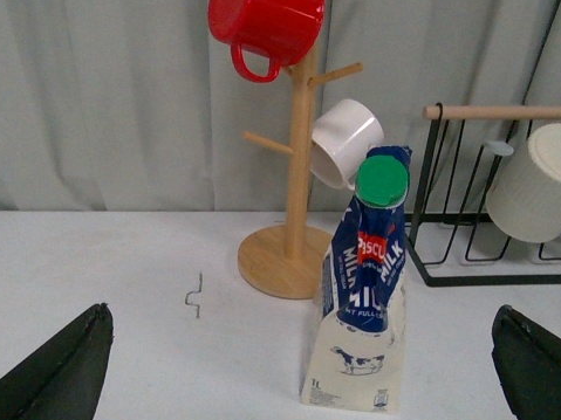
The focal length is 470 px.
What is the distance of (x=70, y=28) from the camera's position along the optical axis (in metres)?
0.454

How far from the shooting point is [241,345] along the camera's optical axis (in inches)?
16.78

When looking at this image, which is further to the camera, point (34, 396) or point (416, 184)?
point (416, 184)

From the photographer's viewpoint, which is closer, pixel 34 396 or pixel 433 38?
pixel 34 396

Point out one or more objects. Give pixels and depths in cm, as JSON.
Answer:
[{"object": "milk", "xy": [362, 280], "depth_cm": 29.8}]

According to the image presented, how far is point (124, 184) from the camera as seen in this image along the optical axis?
1.896ft

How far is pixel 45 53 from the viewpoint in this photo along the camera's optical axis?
1.564ft

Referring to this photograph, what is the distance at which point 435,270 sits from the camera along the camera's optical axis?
0.525 m

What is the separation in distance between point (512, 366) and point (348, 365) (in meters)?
0.245

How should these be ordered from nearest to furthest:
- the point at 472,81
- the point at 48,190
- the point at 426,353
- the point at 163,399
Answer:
the point at 163,399, the point at 426,353, the point at 472,81, the point at 48,190

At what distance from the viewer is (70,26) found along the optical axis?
0.452m

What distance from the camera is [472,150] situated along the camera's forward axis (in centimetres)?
55.6

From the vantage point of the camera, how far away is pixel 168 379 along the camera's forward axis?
1.277 ft

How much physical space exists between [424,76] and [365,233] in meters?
0.301

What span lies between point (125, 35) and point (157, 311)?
0.281 metres

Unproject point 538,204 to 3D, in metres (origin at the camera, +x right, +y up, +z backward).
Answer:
(0.238, 0.005, -0.445)

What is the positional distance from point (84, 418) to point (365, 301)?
228 mm

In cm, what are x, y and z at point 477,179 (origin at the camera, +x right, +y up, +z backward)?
(24.4, 3.8, -59.6)
